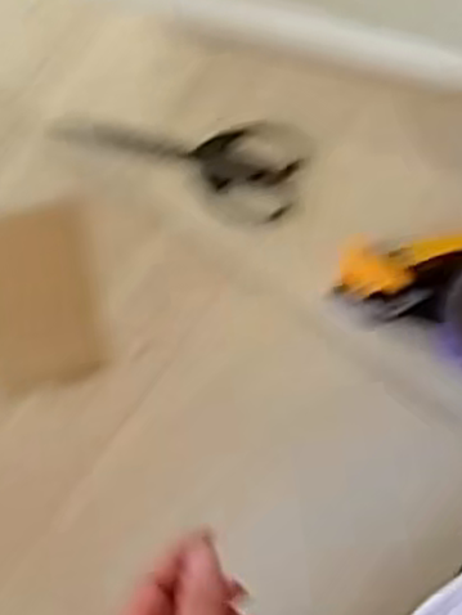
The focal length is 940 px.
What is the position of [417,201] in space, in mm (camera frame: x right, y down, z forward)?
(148, -85, 746)

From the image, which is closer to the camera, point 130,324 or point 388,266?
point 388,266

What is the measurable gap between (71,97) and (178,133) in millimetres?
96

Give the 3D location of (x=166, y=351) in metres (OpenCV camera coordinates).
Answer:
(-0.051, 0.035, 0.746)

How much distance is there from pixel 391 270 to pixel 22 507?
1.096 ft

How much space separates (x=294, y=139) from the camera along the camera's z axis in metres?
0.755

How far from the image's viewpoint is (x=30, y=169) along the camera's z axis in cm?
76.5

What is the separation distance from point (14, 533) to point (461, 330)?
1.216 feet

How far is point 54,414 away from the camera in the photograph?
741mm

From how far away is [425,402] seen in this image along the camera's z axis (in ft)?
2.344

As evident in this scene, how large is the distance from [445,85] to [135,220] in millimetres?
268

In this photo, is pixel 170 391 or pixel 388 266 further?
pixel 170 391

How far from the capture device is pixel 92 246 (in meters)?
0.757

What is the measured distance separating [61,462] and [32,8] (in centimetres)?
37.7

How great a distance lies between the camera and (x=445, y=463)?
0.717 metres

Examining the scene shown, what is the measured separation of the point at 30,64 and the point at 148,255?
0.632 feet

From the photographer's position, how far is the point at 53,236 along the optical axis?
0.758 meters

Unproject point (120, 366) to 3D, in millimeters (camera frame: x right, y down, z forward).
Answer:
(-88, 46, 747)

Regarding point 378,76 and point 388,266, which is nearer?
point 388,266

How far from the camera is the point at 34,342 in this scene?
0.748 m

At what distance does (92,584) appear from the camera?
720mm
